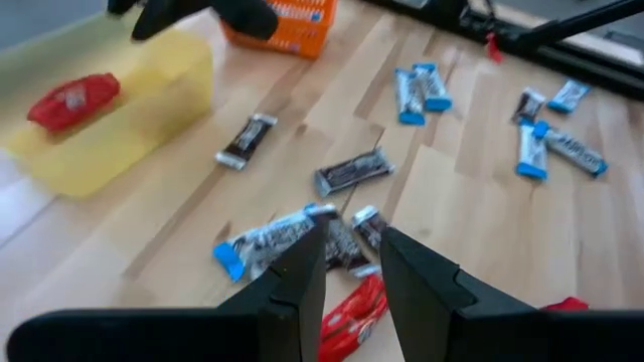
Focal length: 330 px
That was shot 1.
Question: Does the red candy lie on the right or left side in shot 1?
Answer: left

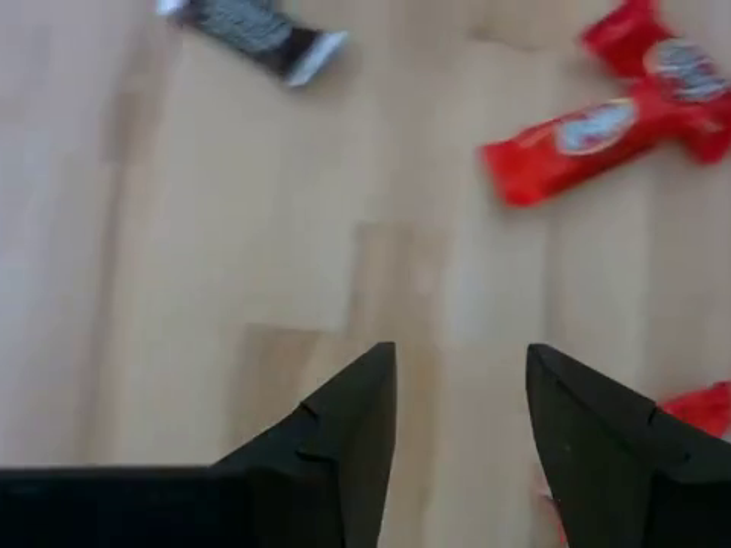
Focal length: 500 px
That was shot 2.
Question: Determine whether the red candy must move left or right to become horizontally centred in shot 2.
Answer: left

